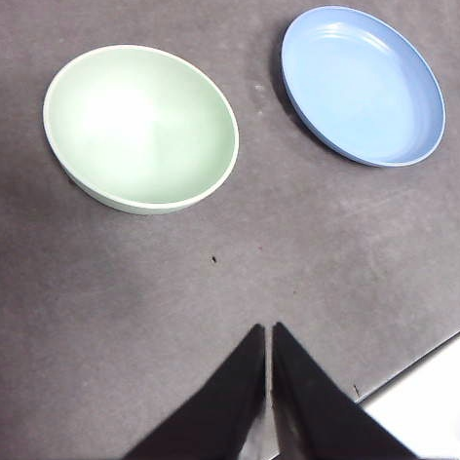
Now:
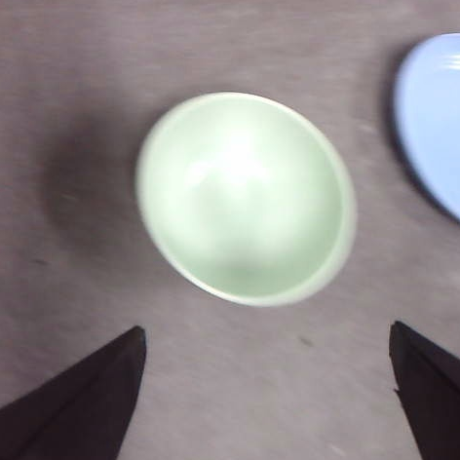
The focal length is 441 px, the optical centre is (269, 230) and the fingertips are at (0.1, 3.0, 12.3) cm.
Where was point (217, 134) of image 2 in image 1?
[116, 84]
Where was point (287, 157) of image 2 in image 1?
[182, 102]
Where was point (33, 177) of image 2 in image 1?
out of view
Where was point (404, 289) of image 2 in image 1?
[302, 214]
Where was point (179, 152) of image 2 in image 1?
[81, 97]
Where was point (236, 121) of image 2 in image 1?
[131, 70]
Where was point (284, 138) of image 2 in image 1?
[177, 85]
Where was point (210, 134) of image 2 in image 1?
[108, 82]
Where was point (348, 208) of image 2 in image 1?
[238, 137]
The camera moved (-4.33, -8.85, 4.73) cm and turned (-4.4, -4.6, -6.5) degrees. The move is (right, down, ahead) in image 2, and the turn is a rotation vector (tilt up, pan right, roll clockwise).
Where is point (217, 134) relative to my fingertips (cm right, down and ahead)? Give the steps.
Same point in image 1: (116, 84)
Lens distortion: small
Corrected for the turn = (116, 84) rotated by (4.4, 4.6, 6.5) degrees = (170, 35)
Parallax in y = 35 - 134 = -99 px
Pixels from centre = 35 - 230 = -195 px
Depth = (focal length * move down - pixels from centre * move ahead) / parallax = (441 * (-8.85) - (-195) * 4.73) / (-99) = (-3902.85 - (-922.35)) / (-99) = -2980.5 / (-99) = 30.1 cm
Right of the camera = (x - centre x) * depth / focal length = (217 - 269) * 30.1 / 441 = -3.5 cm
Down from the camera = (y - centre y) * depth / focal length = (134 - 230) * 30.1 / 441 = -6.6 cm
From the fingertips = (right, down, depth) - fingertips = (-3.5, -6.6, 30.1) - (0.1, 3.0, 12.3) = (-3.6, -9.6, 17.8) cm
Would closing now pinch that exact spot? no
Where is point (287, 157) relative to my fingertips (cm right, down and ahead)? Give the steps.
Same point in image 1: (182, 102)
Lens distortion: small
Corrected for the turn = (182, 102) rotated by (4.4, 4.6, 6.5) degrees = (234, 59)
Parallax in y = 59 - 157 = -98 px
Pixels from centre = 59 - 230 = -171 px
Depth = (focal length * move down - pixels from centre * move ahead) / parallax = (441 * (-8.85) - (-171) * 4.73) / (-98) = (-3902.85 - (-808.83)) / (-98) = -3094.02 / (-98) = 31.6 cm
Right of the camera = (x - centre x) * depth / focal length = (287 - 269) * 31.6 / 441 = 1.3 cm
Down from the camera = (y - centre y) * depth / focal length = (157 - 230) * 31.6 / 441 = -5.2 cm
From the fingertips = (right, down, depth) - fingertips = (1.3, -5.2, 31.6) - (0.1, 3.0, 12.3) = (1.2, -8.2, 19.3) cm
Would closing now pinch that exact spot? no
